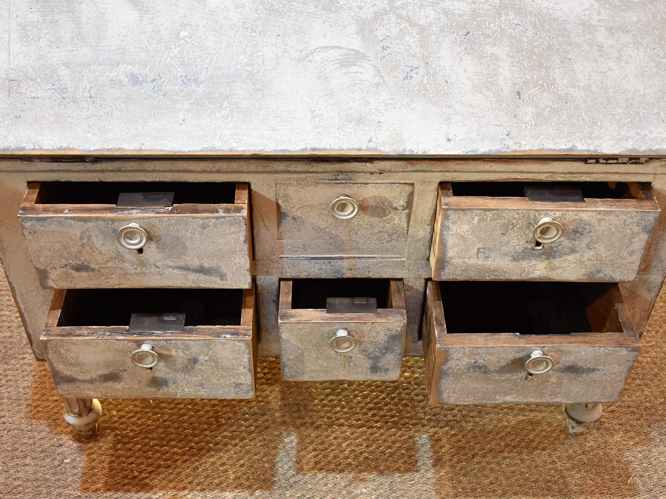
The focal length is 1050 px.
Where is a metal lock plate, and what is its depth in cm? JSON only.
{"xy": [157, 323], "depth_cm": 159.7}
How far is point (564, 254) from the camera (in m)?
1.543
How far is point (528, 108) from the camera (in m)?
1.519
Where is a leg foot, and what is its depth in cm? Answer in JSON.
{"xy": [581, 416], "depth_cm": 175.5}
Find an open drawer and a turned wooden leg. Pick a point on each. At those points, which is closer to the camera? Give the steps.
Open drawer: at (139, 233), depth ≈ 150.2 cm
Turned wooden leg: at (82, 414), depth ≈ 173.5 cm
Depths: 150.2 < 173.5
Closer: open drawer
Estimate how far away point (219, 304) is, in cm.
182.6
